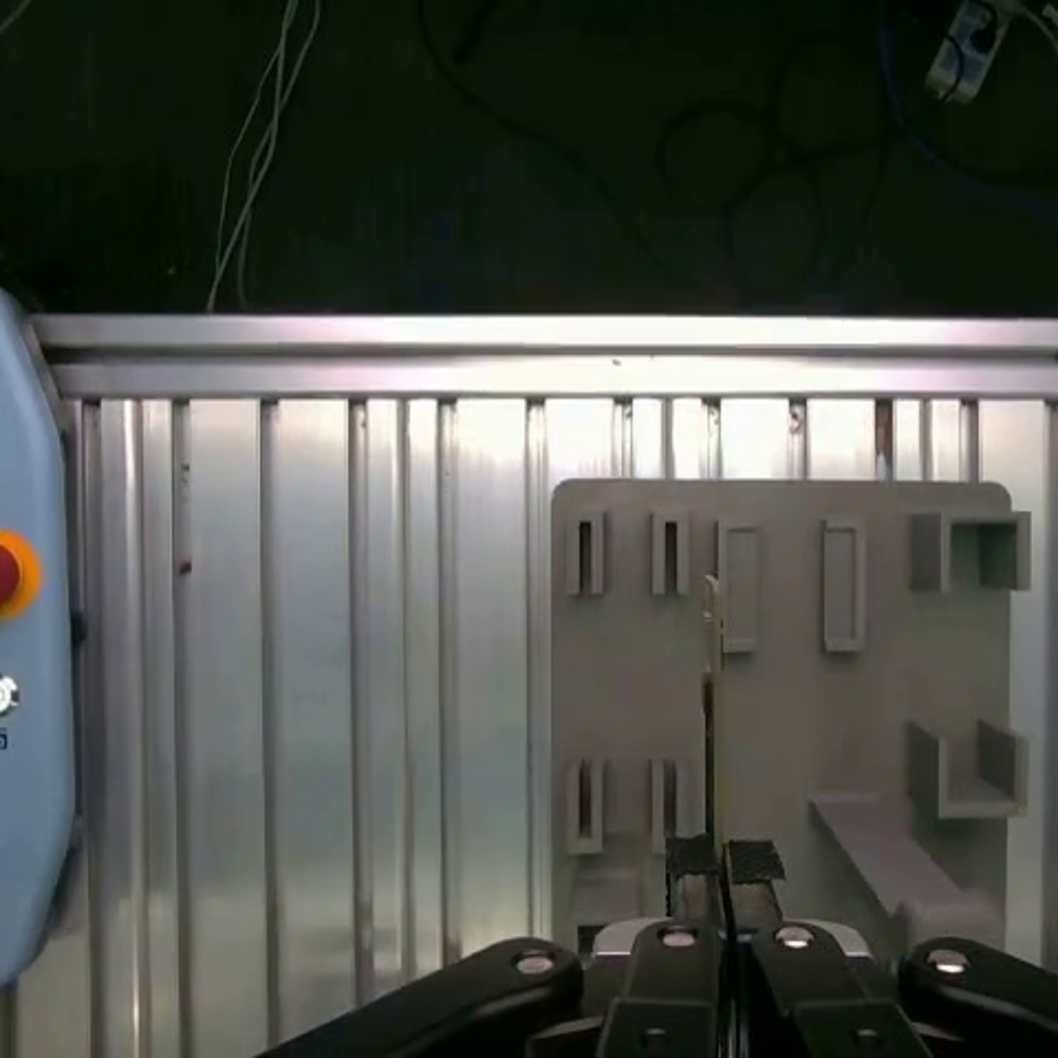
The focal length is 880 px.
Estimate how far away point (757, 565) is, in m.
0.391
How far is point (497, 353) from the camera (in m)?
0.396
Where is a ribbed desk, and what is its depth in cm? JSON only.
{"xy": [289, 662], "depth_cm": 39.2}
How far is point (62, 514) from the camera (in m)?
0.364
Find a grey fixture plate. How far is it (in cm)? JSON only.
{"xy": [843, 728], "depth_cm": 39.3}
